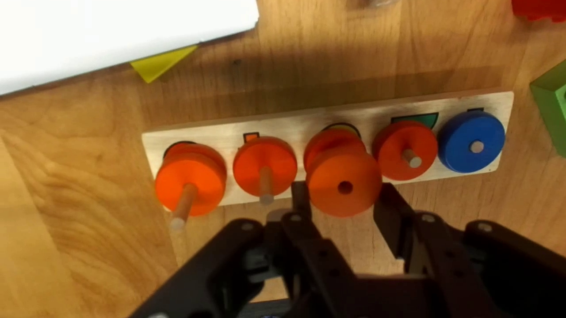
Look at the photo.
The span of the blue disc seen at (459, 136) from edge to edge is 3.7 cm.
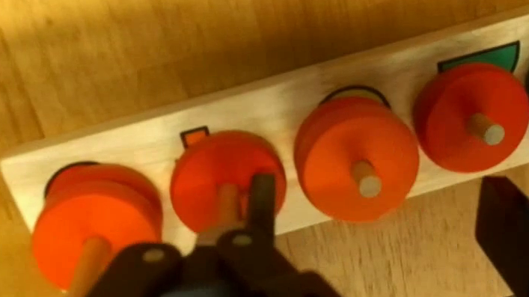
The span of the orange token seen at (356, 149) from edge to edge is 3.6 cm.
